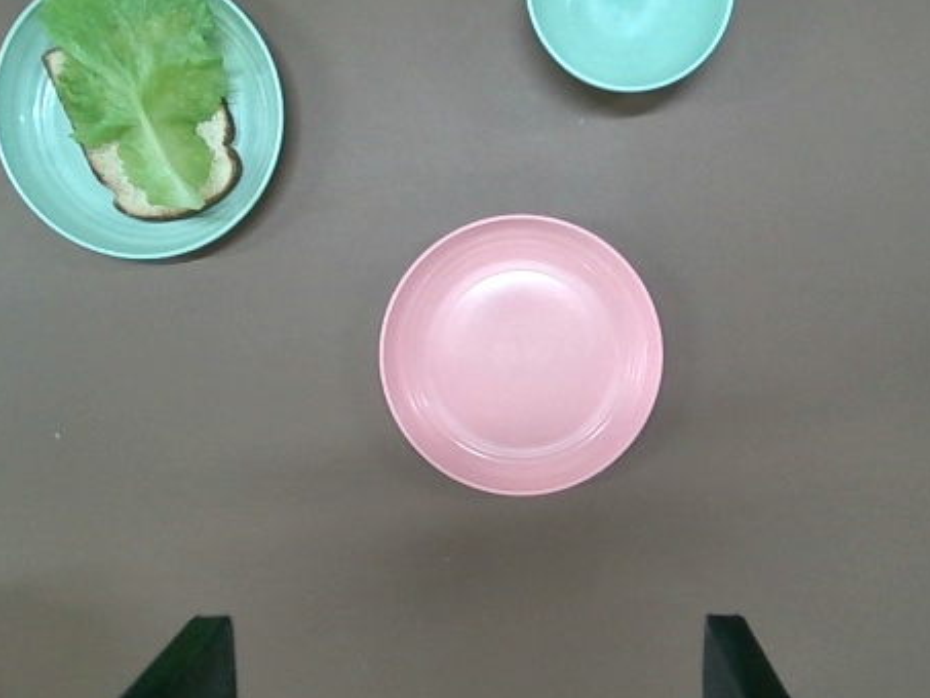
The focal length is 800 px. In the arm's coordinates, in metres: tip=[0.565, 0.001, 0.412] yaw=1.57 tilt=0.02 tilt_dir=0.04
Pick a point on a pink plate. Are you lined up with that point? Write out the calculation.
Pink plate: pixel (522, 333)
Spot straight below the gripper: (507, 356)
Gap right in the image ≈ 0.011 m
Gap up in the image ≈ 0.016 m
Image right, in the arm's axes = (cos(yaw), sin(yaw)) = (cos(1.57), sin(1.57)) = (0.001, 1.000)
Image up, in the arm's axes = (-sin(yaw), cos(yaw)) = (-1.000, 0.001)
Move = gap right × image right + gap up × image up = 0.011 × (0.001, 1.000) + 0.016 × (-1.000, 0.001) = (-0.016, 0.011) m
Target = tip + move = (0.565, 0.001) + (-0.016, 0.011) = (0.549, 0.012) m
Distance to move = √((-0.016)² + 0.011²) = 0.019 m
Lined up (within 0.02 m)? 0.019 < 0.02, so yes
